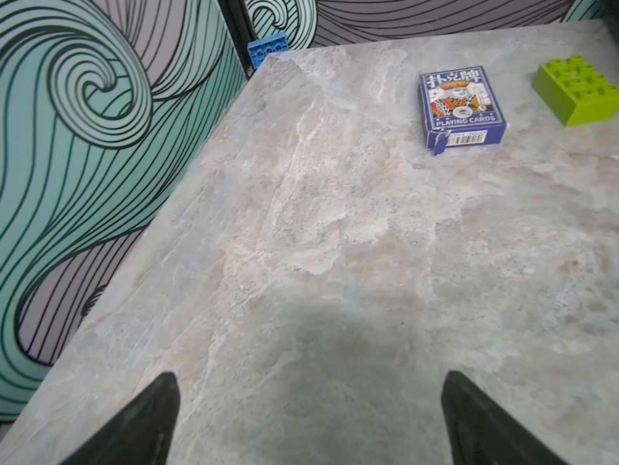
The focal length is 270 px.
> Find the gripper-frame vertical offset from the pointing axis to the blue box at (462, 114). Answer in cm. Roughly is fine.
up 6 centimeters
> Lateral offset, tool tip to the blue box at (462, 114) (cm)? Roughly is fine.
right 14 centimeters
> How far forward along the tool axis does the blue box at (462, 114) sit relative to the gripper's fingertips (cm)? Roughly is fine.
20 centimeters
